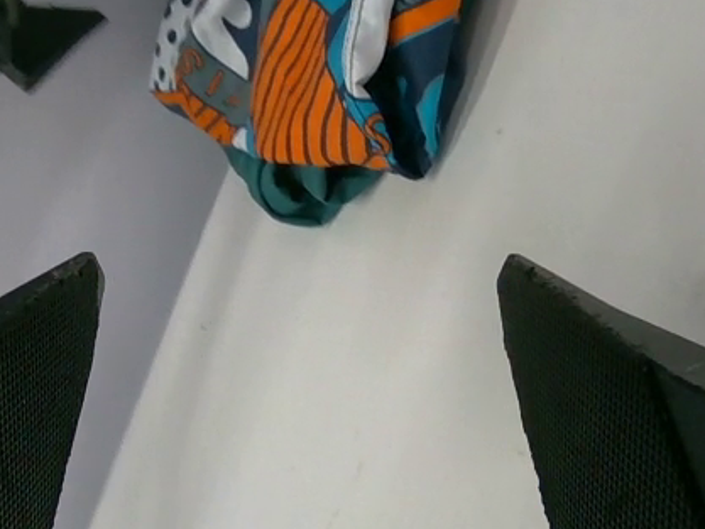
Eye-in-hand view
Give me the difference in range between pixel [203, 512] and pixel [702, 440], the first being farther. (Unit: centimeters)
32.0

Give me the difference in range between pixel [281, 436] and pixel [513, 440], the first being farther. (Unit: centimeters)
12.6

Give me the difference in range between pixel [97, 230] and pixel [524, 127], the first being farther. (Unit: centimeters)
27.9

Depth reading at pixel [245, 480] in centimeters?
36.8

What distance separates pixel [702, 440] from pixel [245, 480] in centimeters?
32.3

